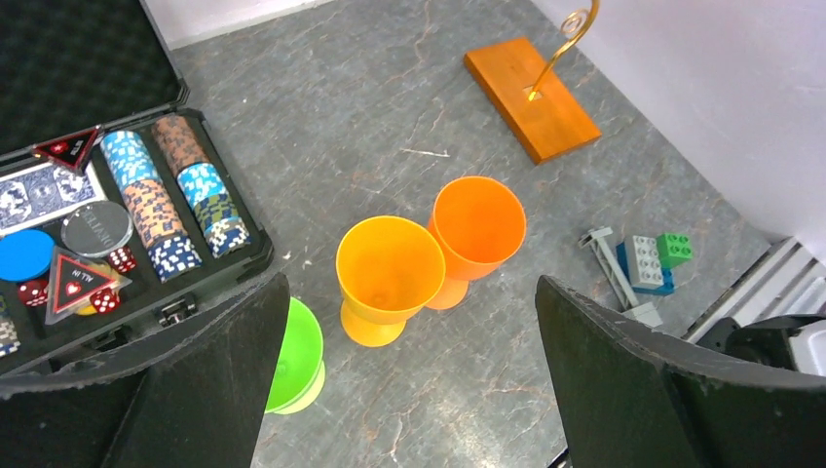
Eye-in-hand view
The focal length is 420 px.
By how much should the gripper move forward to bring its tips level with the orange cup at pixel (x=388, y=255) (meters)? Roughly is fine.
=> 0.15 meters
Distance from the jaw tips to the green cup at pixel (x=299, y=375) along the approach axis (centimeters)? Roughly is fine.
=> 3 centimeters
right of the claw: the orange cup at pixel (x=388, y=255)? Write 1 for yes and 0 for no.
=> 0
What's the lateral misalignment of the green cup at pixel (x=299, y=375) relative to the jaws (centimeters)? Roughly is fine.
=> Left: 8 centimeters
